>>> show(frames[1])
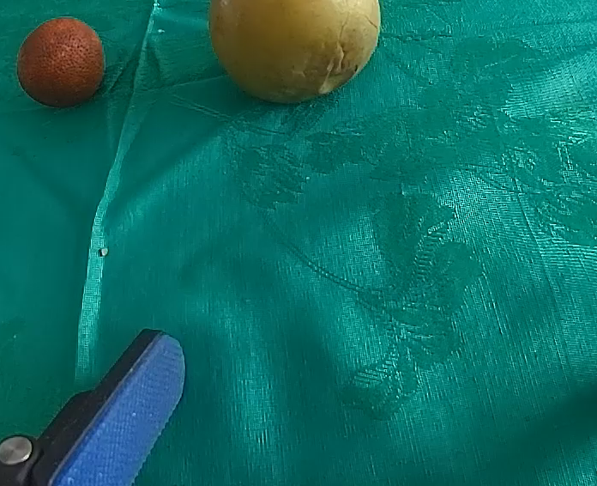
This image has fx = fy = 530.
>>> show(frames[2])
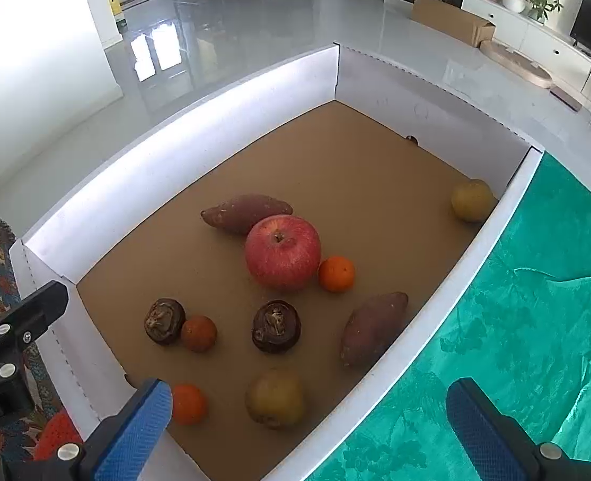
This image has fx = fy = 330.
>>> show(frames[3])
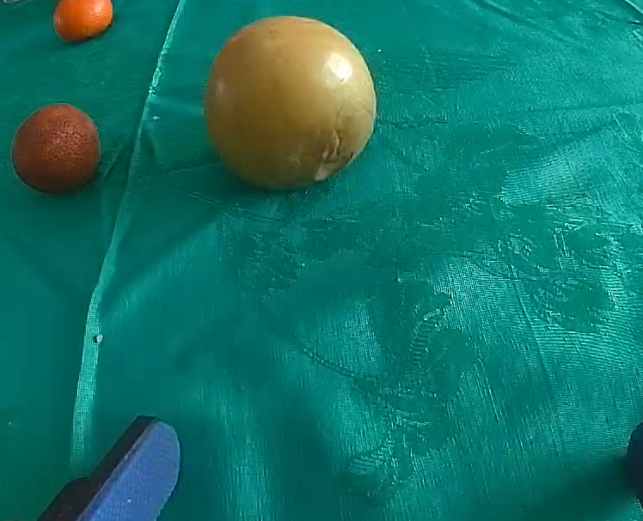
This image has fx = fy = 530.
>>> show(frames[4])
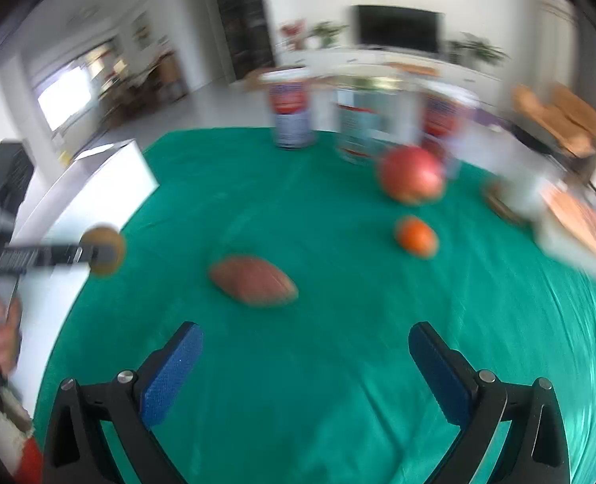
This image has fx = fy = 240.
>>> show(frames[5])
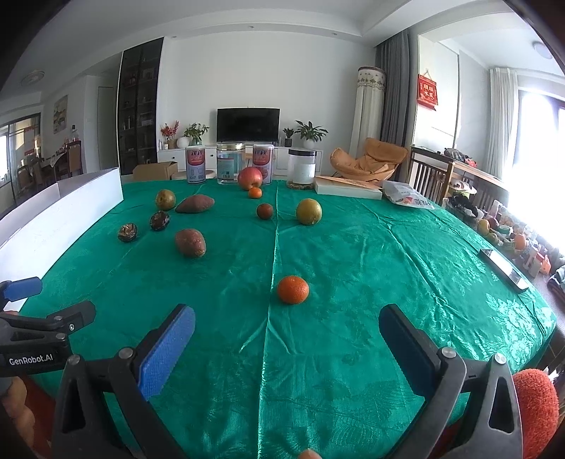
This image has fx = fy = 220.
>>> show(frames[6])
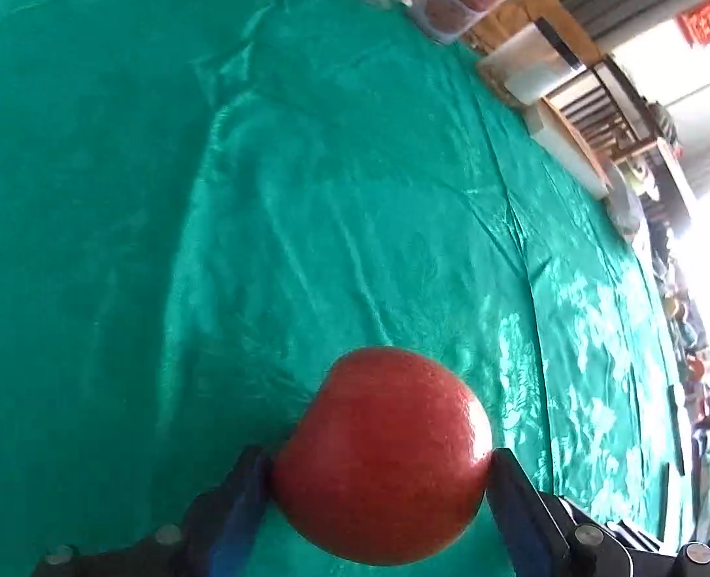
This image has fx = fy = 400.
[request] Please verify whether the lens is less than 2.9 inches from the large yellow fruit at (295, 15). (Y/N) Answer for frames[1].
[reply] N
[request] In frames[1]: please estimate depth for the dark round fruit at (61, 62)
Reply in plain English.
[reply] Judging by eye, the dark round fruit at (61, 62) is 5.9 inches from the camera.
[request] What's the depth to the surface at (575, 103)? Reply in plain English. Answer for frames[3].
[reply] Seen from the camera, the surface at (575, 103) lies at a depth of 6.7 inches.
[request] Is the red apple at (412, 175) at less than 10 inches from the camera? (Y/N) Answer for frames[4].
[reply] Y
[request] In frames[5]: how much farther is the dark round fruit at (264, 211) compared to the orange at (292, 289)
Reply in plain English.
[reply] Depth-wise, the dark round fruit at (264, 211) exceeds the orange at (292, 289) by 7.1 inches.
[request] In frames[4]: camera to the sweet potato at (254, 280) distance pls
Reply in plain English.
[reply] Measured from the camera, the sweet potato at (254, 280) is 6.8 inches away.
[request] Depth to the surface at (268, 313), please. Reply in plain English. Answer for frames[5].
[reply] The estimated depth of the surface at (268, 313) from the camera is 8.6 inches.
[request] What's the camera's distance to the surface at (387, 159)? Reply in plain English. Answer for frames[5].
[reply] The camera sees the surface at (387, 159) at a depth of 83.2 inches.
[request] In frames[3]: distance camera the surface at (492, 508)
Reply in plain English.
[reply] Looking through the camera, the surface at (492, 508) is about 3.8 inches away.
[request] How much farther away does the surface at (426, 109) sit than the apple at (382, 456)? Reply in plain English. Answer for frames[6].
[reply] Compared with the apple at (382, 456), the surface at (426, 109) is farther from the lens by 8.9 inches.
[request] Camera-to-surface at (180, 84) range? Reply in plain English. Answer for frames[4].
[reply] The depth of the surface at (180, 84) is 118.1 inches.
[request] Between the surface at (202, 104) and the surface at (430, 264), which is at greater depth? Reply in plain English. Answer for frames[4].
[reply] Checking the surface at (202, 104) against the surface at (430, 264), the farther from the camera turns out to be the surface at (202, 104).
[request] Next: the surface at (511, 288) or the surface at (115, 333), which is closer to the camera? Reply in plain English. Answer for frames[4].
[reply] In the comparison between the surface at (511, 288) and the surface at (115, 333), the closer to the camera is the surface at (511, 288).
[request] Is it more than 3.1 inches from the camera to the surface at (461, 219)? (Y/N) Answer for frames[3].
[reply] Y
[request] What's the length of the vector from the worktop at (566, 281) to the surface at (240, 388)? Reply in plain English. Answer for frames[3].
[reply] The segment joining the worktop at (566, 281) and the surface at (240, 388) has a length of 3.4 inches.
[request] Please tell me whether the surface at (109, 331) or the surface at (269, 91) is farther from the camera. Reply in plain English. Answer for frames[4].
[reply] Between the surface at (109, 331) and the surface at (269, 91), the greater distance from the camera belongs to the surface at (269, 91).
